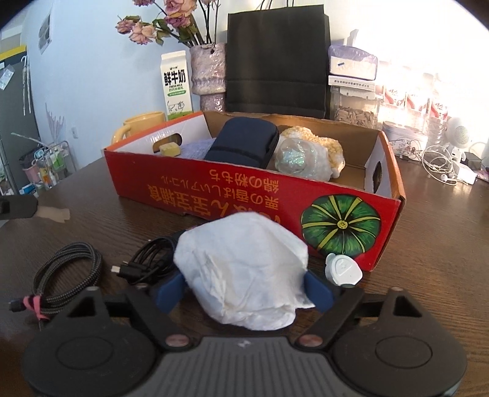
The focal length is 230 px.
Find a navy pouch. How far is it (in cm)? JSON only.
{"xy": [241, 143], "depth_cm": 24.0}
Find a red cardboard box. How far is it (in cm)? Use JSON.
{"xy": [213, 195], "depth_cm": 19.6}
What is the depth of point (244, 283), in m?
0.114
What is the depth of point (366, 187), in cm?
26.9
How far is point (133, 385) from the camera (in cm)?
3.6
